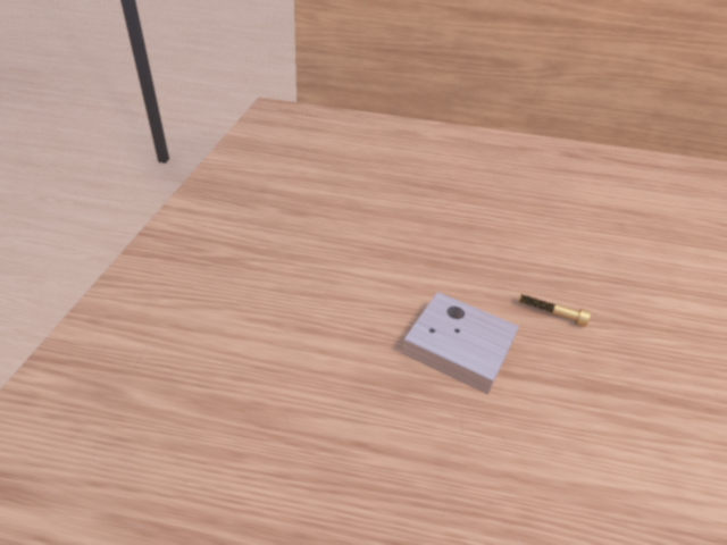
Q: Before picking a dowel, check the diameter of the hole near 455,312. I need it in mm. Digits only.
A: 13
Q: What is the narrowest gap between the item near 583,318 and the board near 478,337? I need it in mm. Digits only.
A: 34
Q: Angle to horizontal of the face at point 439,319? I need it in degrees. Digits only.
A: 0
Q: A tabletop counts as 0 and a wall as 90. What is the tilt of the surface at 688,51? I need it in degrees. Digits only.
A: 90
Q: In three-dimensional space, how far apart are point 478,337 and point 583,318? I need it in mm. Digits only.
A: 86
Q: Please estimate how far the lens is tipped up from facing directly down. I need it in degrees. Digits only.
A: 49
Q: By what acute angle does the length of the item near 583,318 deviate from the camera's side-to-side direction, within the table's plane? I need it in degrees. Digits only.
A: 23
